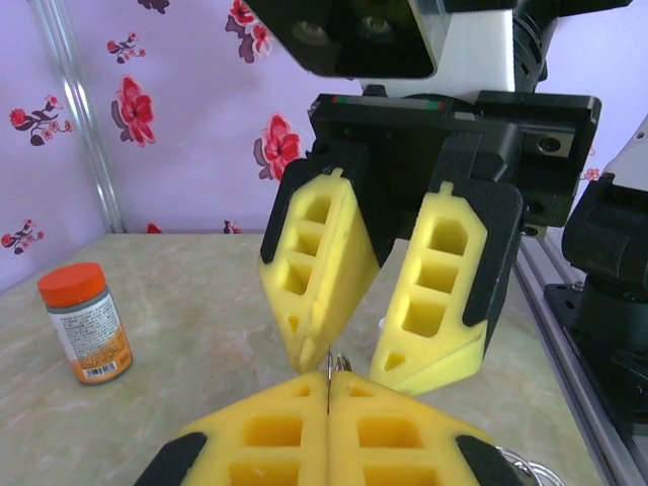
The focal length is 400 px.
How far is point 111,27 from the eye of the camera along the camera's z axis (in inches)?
26.15

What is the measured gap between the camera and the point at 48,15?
65.5cm

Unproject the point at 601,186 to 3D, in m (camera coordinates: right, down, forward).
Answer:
(0.221, -0.045, 0.314)

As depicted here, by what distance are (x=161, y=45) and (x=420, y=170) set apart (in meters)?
0.68

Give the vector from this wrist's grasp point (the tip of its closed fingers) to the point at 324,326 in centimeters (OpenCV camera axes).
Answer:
(-0.1, -0.3, 3.3)

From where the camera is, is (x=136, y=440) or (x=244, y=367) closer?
(x=136, y=440)

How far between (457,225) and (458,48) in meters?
0.05

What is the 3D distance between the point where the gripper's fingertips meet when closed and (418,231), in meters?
0.05

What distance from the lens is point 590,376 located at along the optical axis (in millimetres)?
332

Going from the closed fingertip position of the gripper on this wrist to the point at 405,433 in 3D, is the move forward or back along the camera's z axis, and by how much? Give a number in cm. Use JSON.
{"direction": "back", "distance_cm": 2.4}

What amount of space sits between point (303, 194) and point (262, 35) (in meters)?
0.59

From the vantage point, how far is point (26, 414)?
355 mm

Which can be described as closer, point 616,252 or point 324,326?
point 324,326

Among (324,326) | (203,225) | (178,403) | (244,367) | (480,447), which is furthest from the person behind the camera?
(203,225)

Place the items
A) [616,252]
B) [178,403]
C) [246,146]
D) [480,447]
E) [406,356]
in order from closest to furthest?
1. [480,447]
2. [406,356]
3. [616,252]
4. [178,403]
5. [246,146]

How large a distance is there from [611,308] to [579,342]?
5.0 cm

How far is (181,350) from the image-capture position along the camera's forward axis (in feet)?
1.38

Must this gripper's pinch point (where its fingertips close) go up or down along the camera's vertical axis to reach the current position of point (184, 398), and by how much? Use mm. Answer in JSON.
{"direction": "down", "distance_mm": 111}

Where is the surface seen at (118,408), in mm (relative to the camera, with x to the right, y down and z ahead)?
(-183, 148, 352)

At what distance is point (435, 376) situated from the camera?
0.11 m

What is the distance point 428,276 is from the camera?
0.375ft

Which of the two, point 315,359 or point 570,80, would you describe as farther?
point 570,80

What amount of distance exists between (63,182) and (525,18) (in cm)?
76.8

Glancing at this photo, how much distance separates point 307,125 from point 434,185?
22.96 inches

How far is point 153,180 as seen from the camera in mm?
767

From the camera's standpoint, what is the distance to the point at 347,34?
0.311 ft

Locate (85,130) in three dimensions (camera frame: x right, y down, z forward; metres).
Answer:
(-0.441, -0.208, 0.729)
